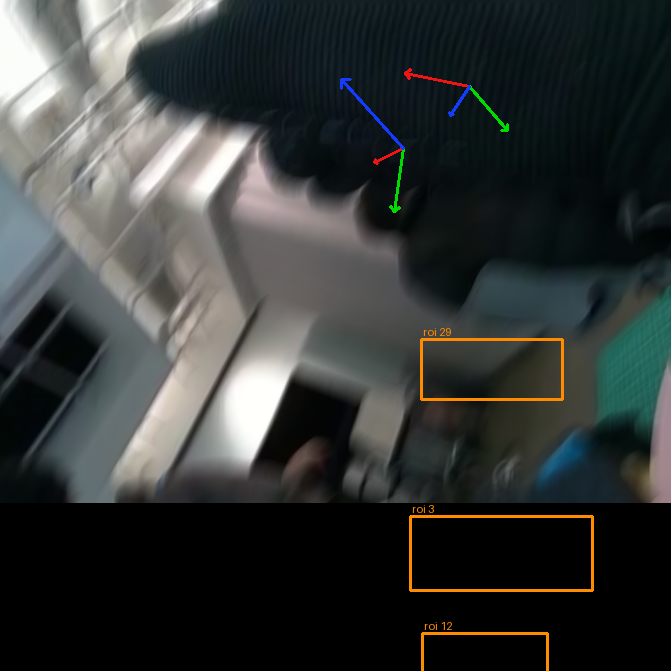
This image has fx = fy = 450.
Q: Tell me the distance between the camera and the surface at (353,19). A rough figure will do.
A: The surface at (353,19) is at a depth of 6 centimeters.
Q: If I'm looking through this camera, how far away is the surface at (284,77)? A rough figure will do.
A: The z-distance from the camera to the surface at (284,77) is 7 centimeters.
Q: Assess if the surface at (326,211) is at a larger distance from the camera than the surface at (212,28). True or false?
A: True
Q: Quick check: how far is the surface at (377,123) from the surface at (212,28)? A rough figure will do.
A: The surface at (212,28) lies at a distance from the surface at (377,123) of about 3 centimeters.
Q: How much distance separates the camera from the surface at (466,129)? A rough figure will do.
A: The range from the camera to the surface at (466,129) is 6 centimeters.
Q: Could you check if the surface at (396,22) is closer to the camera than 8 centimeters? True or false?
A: True
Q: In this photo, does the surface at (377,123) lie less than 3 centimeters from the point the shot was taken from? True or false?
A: False
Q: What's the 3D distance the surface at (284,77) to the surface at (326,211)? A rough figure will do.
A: The actual distance between the surface at (284,77) and the surface at (326,211) is close to 215 centimeters.
